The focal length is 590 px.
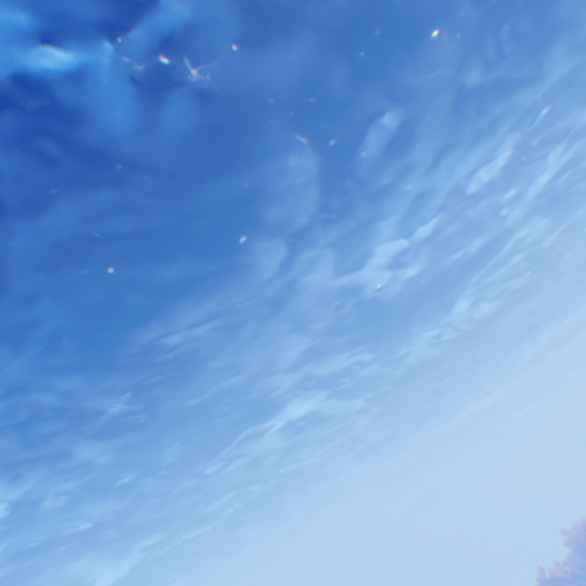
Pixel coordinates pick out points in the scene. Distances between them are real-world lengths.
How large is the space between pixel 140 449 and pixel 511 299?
57.9 feet

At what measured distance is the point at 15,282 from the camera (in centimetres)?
986

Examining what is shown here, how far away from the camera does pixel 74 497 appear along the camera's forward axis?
18.8 meters

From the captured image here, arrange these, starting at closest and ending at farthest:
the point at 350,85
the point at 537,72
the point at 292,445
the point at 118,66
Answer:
the point at 118,66
the point at 350,85
the point at 537,72
the point at 292,445

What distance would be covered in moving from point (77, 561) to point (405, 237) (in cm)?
2039

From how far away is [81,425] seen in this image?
1522cm

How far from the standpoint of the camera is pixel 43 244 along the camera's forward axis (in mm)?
9583

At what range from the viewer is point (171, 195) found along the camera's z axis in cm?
1056

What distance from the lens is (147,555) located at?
3076 cm

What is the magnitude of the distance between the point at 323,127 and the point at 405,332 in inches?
531

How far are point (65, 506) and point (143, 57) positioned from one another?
53.7ft

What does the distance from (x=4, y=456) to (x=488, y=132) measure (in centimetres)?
1454

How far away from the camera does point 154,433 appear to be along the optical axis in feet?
60.0

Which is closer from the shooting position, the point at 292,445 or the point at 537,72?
the point at 537,72

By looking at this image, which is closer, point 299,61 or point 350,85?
point 299,61

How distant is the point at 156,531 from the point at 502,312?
19.4 m

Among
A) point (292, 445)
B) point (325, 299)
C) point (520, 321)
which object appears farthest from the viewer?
point (520, 321)

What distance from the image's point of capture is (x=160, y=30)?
26.5 feet

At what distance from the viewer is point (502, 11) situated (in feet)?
39.9

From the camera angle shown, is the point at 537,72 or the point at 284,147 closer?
the point at 284,147

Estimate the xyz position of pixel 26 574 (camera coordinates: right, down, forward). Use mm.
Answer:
(-11340, 12027, 22476)

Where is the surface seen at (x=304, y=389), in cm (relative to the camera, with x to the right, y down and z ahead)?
(29, 376, 2274)

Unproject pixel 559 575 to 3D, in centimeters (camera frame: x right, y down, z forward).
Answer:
(726, 803, 1760)
